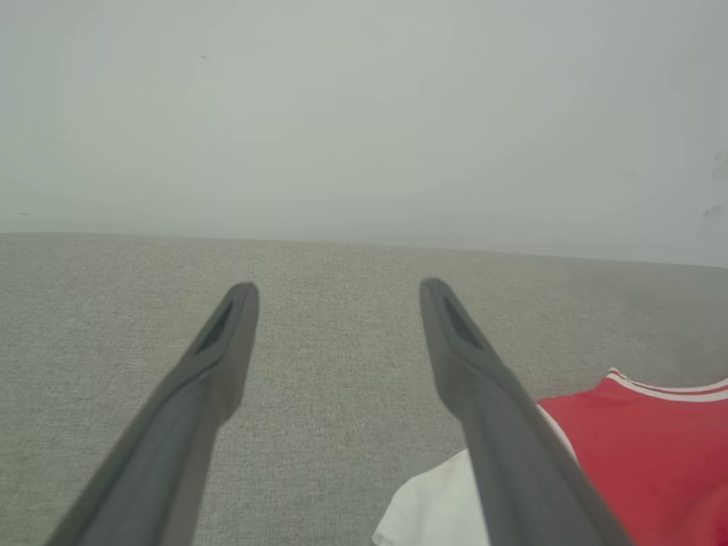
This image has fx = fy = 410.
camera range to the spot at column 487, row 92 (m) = 0.56
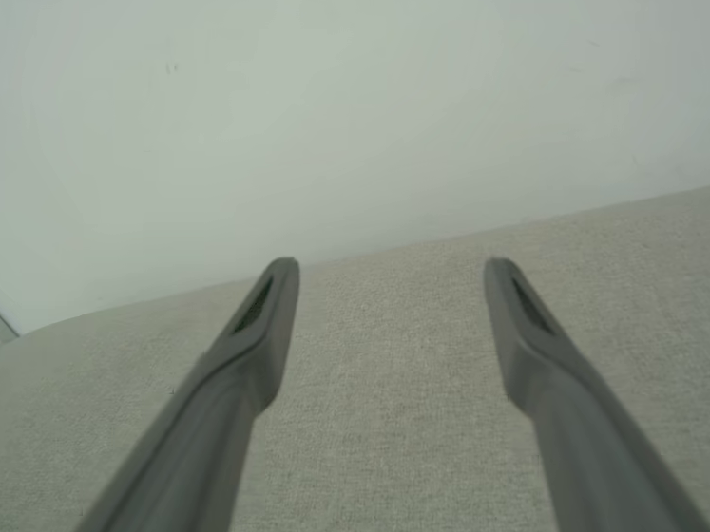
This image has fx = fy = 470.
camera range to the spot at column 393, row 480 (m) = 0.26
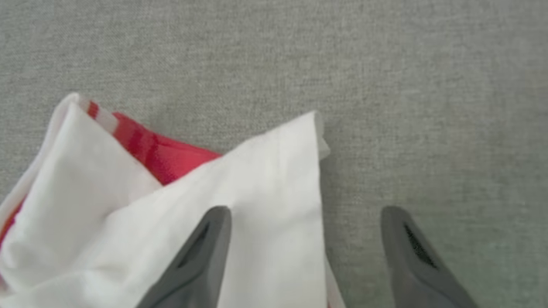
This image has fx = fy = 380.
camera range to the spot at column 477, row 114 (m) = 0.13
